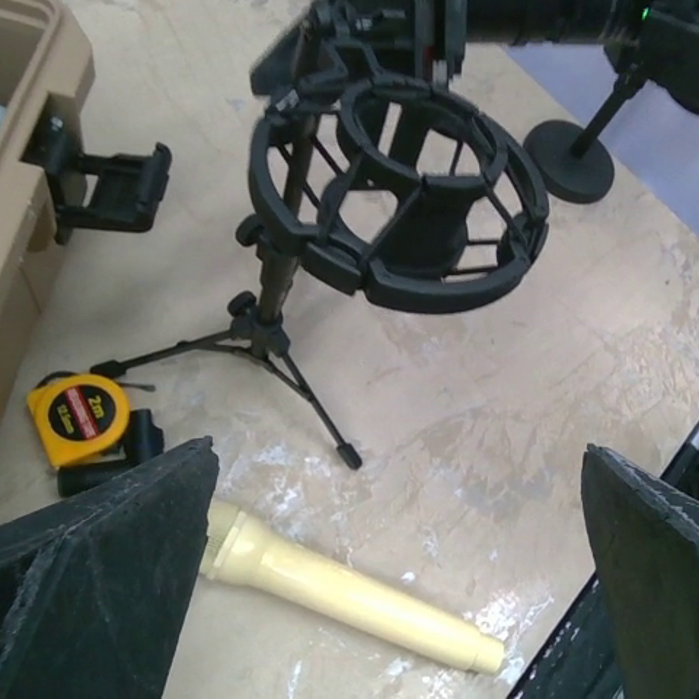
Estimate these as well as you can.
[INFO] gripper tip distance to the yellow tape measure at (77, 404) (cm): 34.7
